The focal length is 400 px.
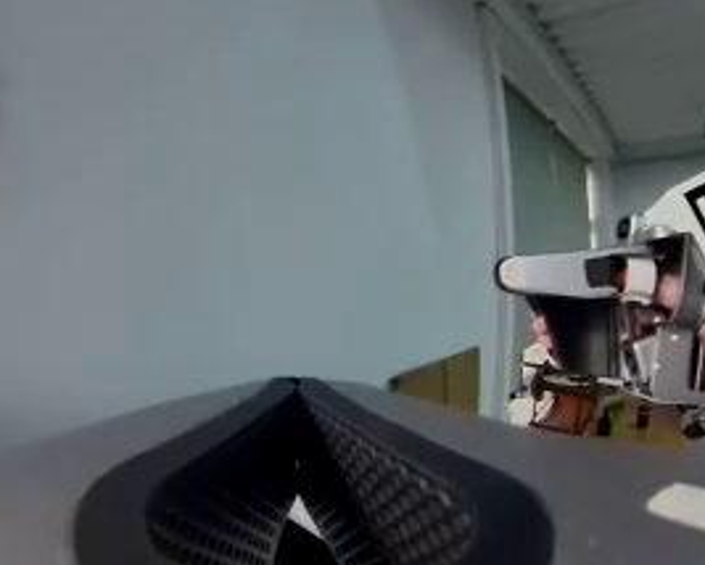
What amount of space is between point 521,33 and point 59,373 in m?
2.66

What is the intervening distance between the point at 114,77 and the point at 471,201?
138.6 centimetres

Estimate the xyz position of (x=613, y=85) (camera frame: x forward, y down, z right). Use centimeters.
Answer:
(297.2, -159.0, 239.0)

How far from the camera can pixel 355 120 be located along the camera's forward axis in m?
1.05

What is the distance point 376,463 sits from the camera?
0.279 ft

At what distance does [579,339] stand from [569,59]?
332.6 centimetres

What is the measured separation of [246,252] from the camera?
2.721 ft

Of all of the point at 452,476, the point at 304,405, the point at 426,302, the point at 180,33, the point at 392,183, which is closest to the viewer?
the point at 452,476

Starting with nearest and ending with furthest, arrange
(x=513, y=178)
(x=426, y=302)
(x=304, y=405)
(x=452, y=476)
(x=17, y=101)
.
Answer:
(x=452, y=476) → (x=304, y=405) → (x=17, y=101) → (x=426, y=302) → (x=513, y=178)

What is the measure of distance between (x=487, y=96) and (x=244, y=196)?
4.862 ft

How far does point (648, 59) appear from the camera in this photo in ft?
8.14

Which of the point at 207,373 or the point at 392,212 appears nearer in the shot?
the point at 207,373

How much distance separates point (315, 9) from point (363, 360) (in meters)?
0.99

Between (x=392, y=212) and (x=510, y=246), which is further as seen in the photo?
(x=510, y=246)

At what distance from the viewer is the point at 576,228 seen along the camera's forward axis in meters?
3.75

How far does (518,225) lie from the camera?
2502 mm

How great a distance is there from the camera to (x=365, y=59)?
1.08m

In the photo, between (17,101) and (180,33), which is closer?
(17,101)

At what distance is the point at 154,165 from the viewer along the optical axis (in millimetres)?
655

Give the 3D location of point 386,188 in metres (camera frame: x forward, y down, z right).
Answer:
(1.175, -0.278, 0.107)

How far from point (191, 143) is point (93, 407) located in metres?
0.53

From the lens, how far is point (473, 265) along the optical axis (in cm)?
163.0

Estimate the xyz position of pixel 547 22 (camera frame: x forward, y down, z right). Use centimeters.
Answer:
(219.3, -165.0, 138.6)
